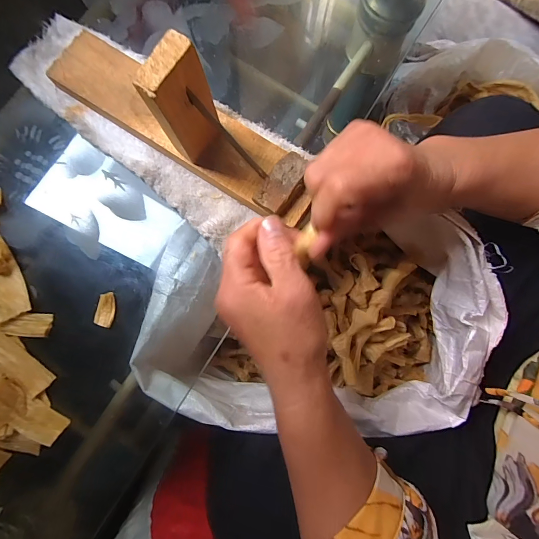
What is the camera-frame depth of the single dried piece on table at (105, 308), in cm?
30.6
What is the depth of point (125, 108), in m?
0.240
